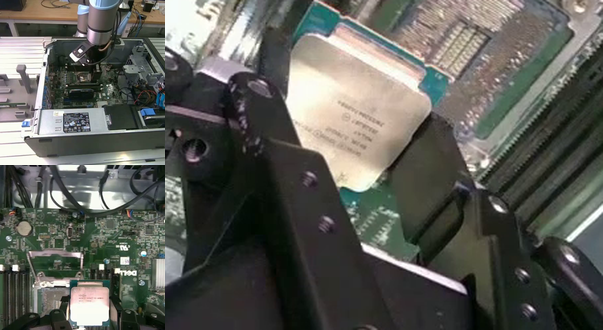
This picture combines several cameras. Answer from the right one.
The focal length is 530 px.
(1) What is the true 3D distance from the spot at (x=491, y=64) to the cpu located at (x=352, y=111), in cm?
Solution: ~7 cm
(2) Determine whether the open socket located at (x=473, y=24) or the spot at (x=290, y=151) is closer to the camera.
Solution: the spot at (x=290, y=151)
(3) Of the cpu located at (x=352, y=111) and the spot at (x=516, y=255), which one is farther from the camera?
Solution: the cpu located at (x=352, y=111)
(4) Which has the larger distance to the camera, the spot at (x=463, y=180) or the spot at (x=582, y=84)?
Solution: the spot at (x=582, y=84)
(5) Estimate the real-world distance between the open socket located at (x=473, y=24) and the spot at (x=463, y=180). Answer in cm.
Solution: ~8 cm
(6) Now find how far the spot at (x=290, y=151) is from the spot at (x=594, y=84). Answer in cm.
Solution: ~16 cm
